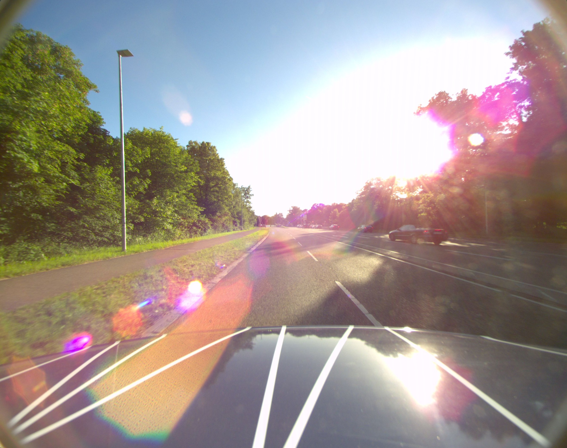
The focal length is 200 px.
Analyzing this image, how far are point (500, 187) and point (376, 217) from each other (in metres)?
36.7

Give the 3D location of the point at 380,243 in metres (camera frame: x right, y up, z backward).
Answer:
(7.14, -1.29, -14.75)

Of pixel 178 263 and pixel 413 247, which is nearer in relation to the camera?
pixel 178 263

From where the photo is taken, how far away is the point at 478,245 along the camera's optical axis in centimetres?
1352

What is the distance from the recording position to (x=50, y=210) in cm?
846

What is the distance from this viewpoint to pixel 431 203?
30.0 metres

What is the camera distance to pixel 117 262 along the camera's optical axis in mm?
8779

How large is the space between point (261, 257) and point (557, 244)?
19.6m

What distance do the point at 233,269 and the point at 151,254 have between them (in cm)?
638

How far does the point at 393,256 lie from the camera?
370 inches

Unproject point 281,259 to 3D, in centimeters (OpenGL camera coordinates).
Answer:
(-15, -157, -923)

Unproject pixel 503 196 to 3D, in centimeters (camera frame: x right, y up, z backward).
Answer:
(2432, 329, -2207)

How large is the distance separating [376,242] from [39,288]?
56.6 feet

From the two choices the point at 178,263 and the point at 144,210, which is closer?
the point at 178,263

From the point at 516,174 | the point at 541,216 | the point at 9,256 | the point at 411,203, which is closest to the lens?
the point at 9,256

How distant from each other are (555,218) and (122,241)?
38.2m

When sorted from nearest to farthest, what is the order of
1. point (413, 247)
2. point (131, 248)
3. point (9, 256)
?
1. point (9, 256)
2. point (131, 248)
3. point (413, 247)

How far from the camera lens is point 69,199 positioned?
10239 mm

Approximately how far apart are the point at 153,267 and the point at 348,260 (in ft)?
26.7

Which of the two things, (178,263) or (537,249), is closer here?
(178,263)

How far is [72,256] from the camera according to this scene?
343 inches

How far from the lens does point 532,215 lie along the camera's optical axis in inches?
773

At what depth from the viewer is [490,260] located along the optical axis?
792 centimetres
